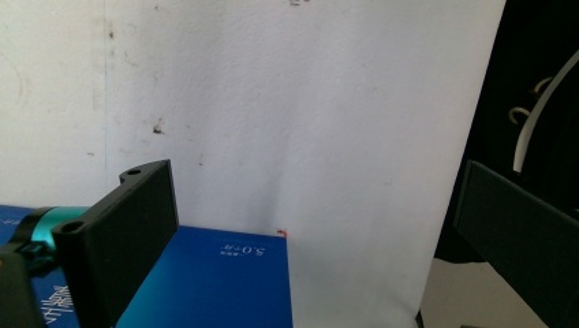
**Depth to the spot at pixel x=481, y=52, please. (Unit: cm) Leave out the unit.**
23.5

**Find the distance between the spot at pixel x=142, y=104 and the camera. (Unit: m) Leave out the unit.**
0.230

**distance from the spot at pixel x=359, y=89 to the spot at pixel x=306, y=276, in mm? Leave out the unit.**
174

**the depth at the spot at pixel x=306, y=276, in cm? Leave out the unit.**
27.6

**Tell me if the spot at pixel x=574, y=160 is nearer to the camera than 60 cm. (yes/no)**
yes

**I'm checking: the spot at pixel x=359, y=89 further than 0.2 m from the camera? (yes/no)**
yes

